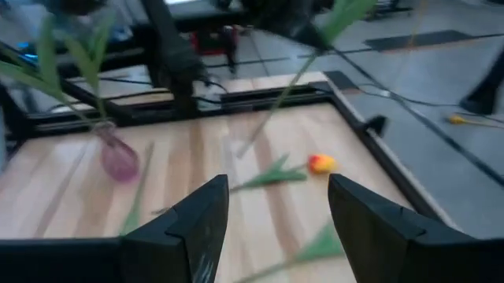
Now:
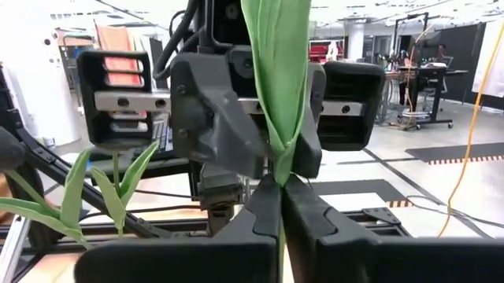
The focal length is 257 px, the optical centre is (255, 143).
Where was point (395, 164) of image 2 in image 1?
[352, 55]
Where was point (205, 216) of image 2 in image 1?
[171, 98]
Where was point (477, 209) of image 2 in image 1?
[412, 91]
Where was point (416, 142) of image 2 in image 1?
[375, 33]
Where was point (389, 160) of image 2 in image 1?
[347, 52]
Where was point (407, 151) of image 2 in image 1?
[364, 42]
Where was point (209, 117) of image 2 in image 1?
moved
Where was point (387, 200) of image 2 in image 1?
[340, 88]
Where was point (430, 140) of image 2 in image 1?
[387, 30]
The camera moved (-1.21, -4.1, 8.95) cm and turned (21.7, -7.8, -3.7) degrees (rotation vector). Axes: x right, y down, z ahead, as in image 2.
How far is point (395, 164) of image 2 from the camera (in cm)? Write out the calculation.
Same point in image 1: (352, 55)
Lens distortion: small
Corrected for the turn = (352, 55) rotated by (-21.7, 7.8, 3.7) degrees = (391, 161)
Disparity in x = 391 − 395 = -4 px, too small to triangulate
Depth by eye ≈ 292.2 cm
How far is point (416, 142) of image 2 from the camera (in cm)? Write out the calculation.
Same point in image 1: (375, 33)
Lens distortion: small
Corrected for the turn = (375, 33) rotated by (-21.7, 7.8, 3.7) degrees = (413, 141)
Disparity in x = 413 − 416 = -3 px, too small to triangulate
Depth by eye ≈ 360.7 cm
